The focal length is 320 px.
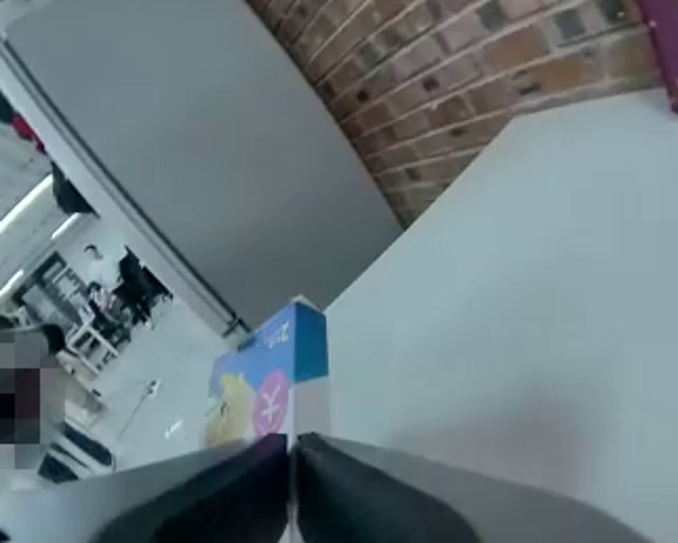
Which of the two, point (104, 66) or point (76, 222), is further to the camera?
point (76, 222)

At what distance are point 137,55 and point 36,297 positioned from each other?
467.9 centimetres

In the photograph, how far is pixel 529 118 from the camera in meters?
0.457

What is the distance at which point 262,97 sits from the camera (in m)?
0.635

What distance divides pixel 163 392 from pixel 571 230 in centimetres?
284.3

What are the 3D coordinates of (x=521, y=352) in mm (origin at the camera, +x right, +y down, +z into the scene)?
(120, 52, 195)

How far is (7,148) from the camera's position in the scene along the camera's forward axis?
8.740ft

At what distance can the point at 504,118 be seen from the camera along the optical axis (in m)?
0.512

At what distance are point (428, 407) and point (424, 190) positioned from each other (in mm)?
684

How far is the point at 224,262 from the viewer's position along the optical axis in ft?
2.077

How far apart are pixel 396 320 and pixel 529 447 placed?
157 mm

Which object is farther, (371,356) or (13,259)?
(13,259)

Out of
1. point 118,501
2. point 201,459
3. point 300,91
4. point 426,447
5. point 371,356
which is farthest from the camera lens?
point 300,91

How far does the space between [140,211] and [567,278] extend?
65.2 centimetres

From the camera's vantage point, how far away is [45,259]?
3.232 metres

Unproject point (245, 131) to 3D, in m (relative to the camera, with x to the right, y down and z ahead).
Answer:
(-0.194, -0.302, 0.626)

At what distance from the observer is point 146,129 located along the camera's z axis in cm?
52.2

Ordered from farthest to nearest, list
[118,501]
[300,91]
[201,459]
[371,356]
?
[300,91] > [371,356] > [201,459] > [118,501]

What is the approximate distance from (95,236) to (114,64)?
4.090m

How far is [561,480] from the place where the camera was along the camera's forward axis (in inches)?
5.07

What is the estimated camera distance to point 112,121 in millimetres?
486

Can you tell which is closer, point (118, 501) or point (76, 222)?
point (118, 501)

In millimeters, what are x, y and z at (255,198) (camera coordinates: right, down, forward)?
(-176, -158, 655)
